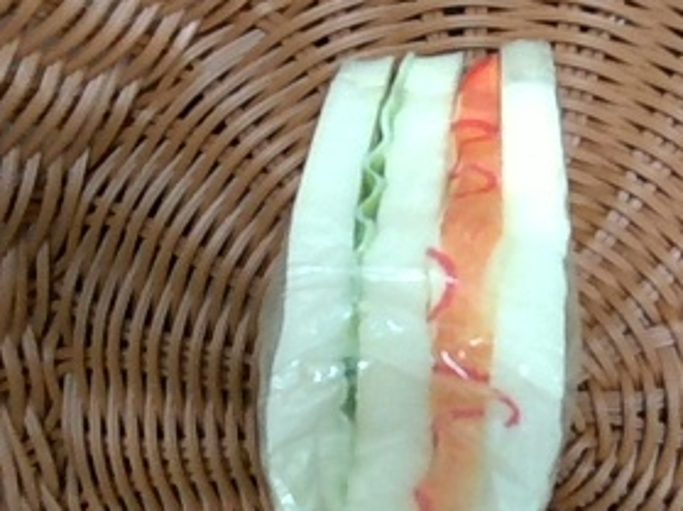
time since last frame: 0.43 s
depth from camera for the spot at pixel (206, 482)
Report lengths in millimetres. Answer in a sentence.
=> It's 236 mm away.
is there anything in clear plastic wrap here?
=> yes, there's an item in clear plastic wrap.
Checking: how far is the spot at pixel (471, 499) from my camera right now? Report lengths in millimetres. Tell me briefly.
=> 140 mm from the camera.
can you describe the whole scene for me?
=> a plastic-wrapped sandwich with pale bread, a wavy green layer and an orange-red filling sits on a brown woven wicker surface. the weave fills the rest of the view, and the bottom of the sandwich is cut off by the edge of the picture.
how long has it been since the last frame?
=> 0.43 seconds
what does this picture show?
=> it shows a wrapped sandwich, or something made to look like one, lying in a brown wicker basket.
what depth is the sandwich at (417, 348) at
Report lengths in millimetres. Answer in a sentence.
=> Its depth is about 150 mm.
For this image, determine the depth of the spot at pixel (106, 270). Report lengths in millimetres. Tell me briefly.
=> Roughly 237 mm.
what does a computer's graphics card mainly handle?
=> rendering images and video
